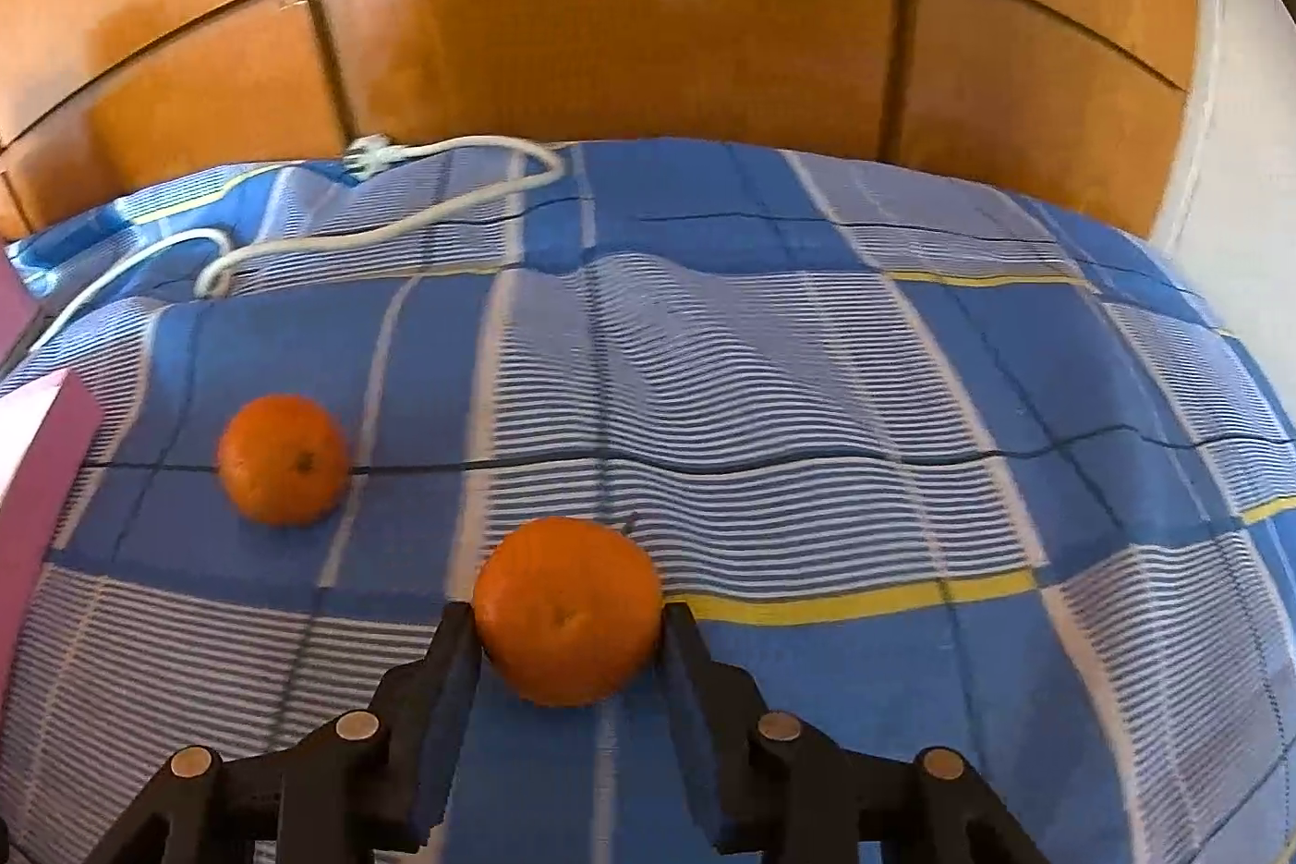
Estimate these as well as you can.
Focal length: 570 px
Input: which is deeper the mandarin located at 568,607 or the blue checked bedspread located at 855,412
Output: Between the mandarin located at 568,607 and the blue checked bedspread located at 855,412, the greater distance from the camera belongs to the blue checked bedspread.
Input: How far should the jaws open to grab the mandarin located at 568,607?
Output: Edge to edge, the mandarin located at 568,607 spans 3.7 centimetres.
